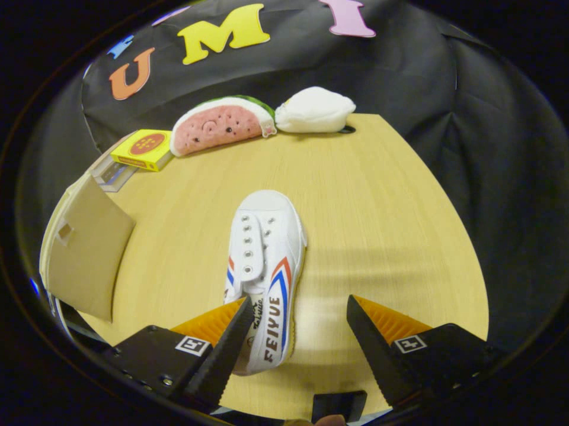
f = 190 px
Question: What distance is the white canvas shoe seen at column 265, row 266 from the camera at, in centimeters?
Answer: Roughly 17.4 centimeters.

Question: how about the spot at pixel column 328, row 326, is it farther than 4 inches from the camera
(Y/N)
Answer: Y.

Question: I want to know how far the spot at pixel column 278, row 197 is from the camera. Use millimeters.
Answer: Roughly 240 millimeters.

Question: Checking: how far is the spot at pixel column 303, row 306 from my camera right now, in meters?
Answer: Roughly 0.167 meters.

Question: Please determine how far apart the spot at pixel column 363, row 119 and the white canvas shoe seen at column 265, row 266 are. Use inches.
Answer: Roughly 22.7 inches.

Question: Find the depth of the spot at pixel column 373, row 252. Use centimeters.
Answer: Roughly 19.4 centimeters.

